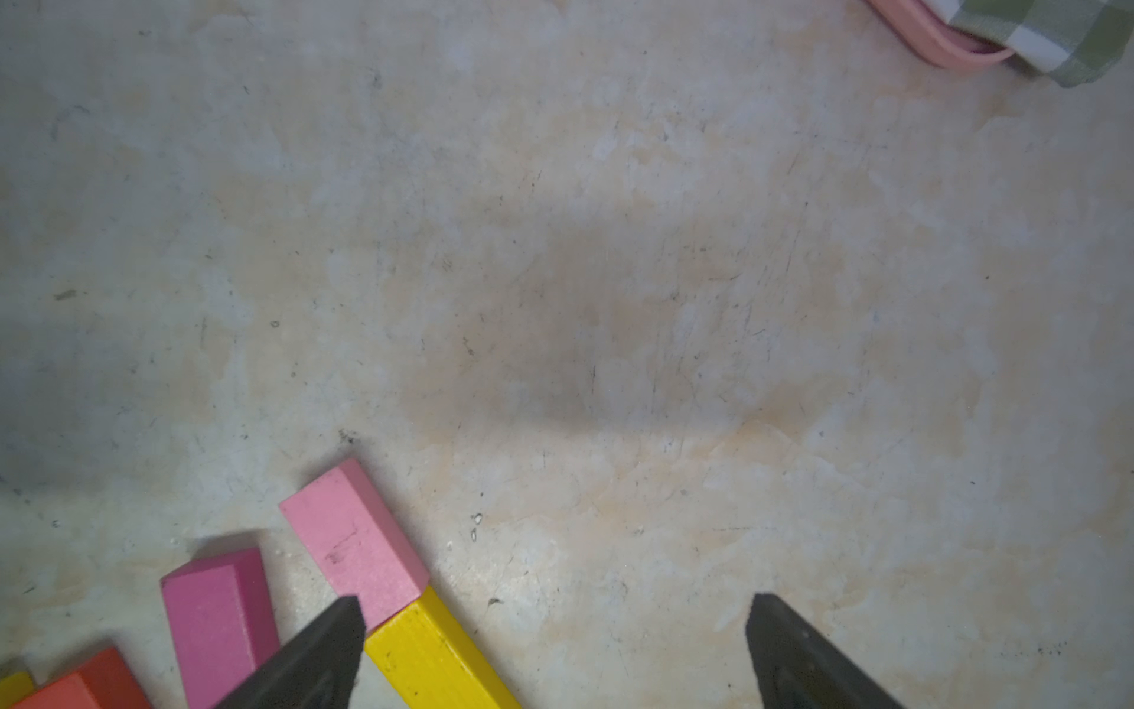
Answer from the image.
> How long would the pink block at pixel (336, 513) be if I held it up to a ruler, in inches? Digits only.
2.3
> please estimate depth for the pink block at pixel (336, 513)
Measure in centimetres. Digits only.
15.4
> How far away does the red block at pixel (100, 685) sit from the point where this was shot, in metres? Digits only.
0.154
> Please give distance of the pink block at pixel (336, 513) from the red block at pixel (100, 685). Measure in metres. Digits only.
0.111
